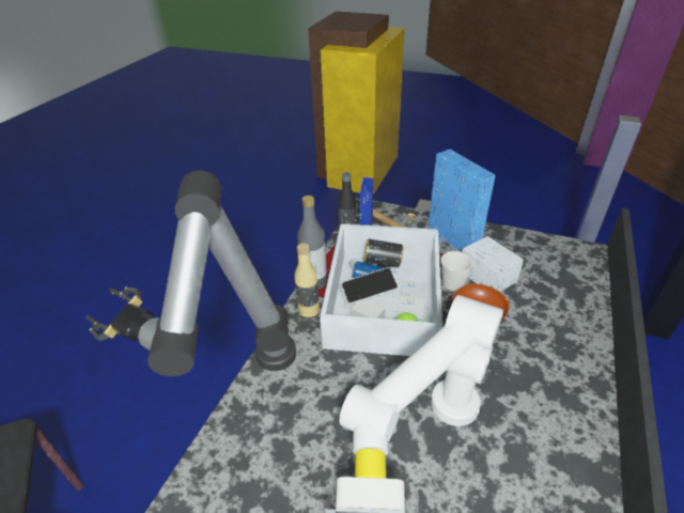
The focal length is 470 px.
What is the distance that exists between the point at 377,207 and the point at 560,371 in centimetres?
85.6

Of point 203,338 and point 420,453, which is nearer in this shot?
point 420,453

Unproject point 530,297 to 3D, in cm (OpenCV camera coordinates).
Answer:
(55.3, 12.1, 139.0)

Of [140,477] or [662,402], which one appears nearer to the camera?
[140,477]

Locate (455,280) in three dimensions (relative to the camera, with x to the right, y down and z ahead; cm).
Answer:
(33.2, 7.0, 138.4)

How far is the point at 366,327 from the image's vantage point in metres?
1.188

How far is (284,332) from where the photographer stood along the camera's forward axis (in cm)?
113.2

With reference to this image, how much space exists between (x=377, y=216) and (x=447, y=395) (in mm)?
784

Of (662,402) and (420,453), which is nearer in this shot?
(420,453)

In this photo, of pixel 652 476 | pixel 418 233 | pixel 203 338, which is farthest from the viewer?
pixel 203 338

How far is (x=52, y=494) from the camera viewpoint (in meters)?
1.864

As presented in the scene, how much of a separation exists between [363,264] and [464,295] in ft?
1.002

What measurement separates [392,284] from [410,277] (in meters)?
0.188

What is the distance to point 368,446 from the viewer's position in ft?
2.769

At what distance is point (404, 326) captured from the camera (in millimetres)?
1168

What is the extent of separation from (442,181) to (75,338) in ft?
6.856

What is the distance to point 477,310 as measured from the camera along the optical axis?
0.916 m

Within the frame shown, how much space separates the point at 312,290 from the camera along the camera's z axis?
129.1cm

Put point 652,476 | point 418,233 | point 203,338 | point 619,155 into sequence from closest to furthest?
point 652,476, point 418,233, point 619,155, point 203,338

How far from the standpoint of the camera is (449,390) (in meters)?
1.049

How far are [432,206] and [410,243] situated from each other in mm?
196

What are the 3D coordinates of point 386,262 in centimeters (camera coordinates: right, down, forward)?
(13.0, 1.7, 138.9)

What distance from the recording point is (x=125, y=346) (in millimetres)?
2435
